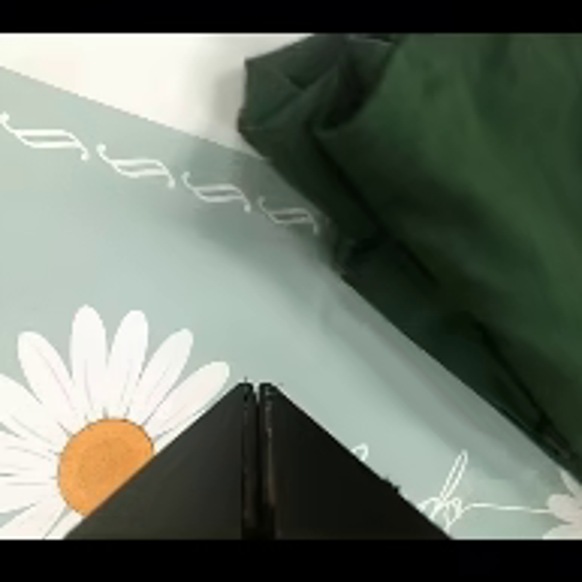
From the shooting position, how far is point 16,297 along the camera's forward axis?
9.62 inches

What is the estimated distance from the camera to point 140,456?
0.889ft

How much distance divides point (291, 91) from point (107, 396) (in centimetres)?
13.2

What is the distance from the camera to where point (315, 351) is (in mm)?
312

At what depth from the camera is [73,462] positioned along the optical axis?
0.844ft

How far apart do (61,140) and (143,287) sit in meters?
0.060

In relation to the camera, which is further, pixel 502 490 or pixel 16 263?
pixel 502 490

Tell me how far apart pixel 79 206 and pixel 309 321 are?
10.8cm

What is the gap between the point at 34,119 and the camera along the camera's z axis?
24.5cm

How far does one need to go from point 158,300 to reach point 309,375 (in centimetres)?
7.7

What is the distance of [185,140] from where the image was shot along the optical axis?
27.6cm

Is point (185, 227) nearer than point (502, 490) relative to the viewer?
Yes

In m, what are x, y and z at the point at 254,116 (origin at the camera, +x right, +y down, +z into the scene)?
(-0.014, -0.067, 0.279)

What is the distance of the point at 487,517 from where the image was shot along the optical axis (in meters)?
0.373

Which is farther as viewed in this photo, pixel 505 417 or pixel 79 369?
pixel 505 417

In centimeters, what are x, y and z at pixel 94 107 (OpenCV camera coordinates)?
(-7.0, -6.6, 25.6)

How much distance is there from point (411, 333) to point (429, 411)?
45 mm

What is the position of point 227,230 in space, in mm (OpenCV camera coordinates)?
(-25, -24, 287)

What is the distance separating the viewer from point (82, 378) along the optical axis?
25.8 centimetres

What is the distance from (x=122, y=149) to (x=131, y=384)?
8.7 cm

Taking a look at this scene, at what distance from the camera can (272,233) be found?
0.979ft
